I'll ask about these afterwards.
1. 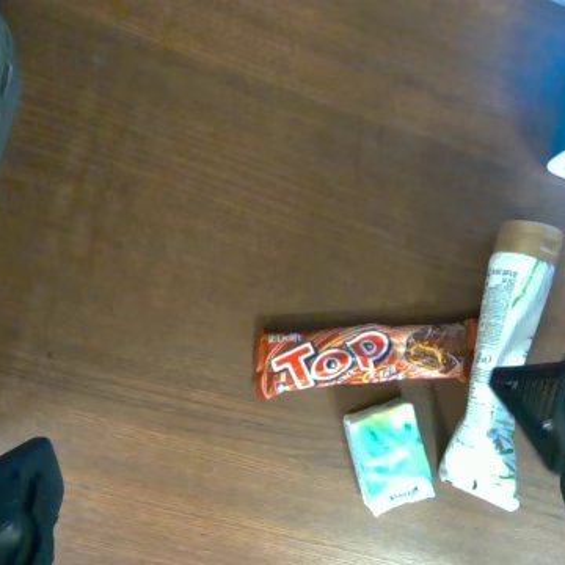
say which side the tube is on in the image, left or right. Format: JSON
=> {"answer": "right"}
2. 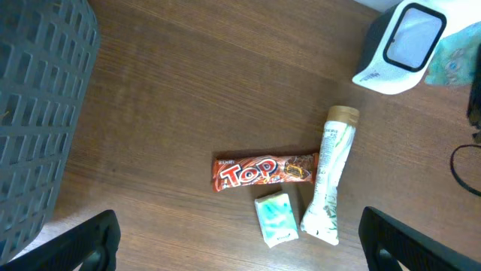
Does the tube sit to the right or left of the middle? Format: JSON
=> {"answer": "right"}
